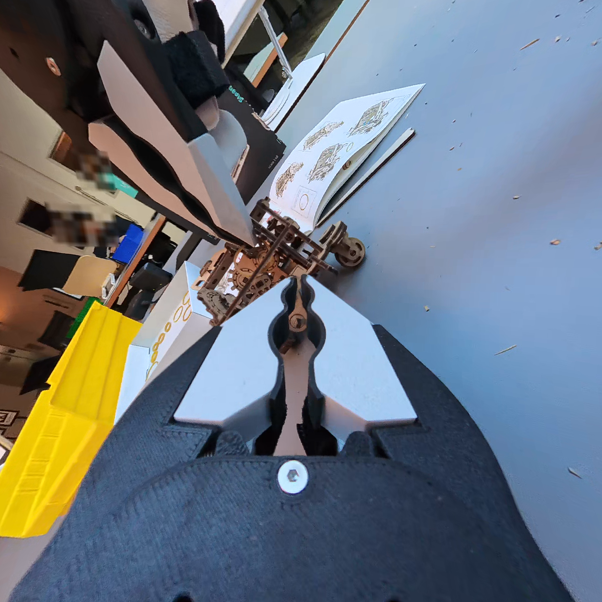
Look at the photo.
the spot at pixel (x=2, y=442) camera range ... 74 centimeters.
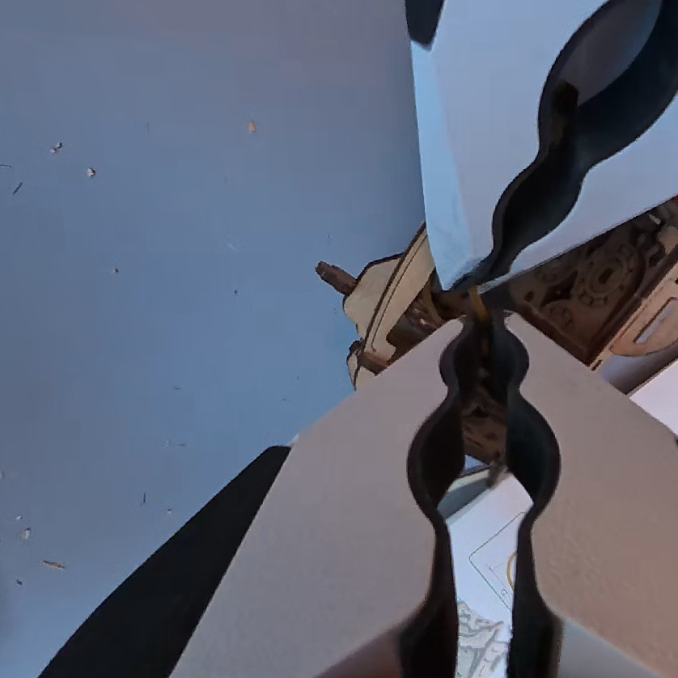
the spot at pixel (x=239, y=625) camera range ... 7 centimeters.
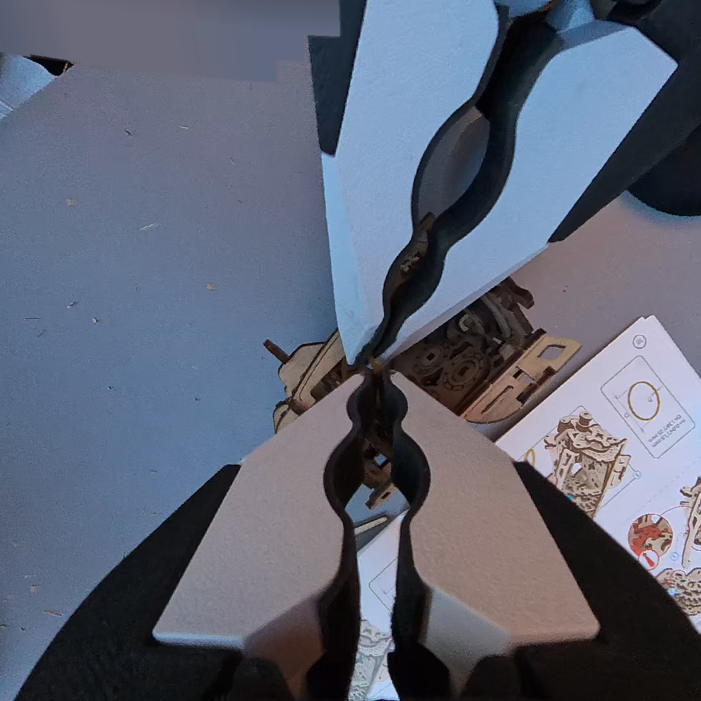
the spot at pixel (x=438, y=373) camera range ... 16 centimeters.
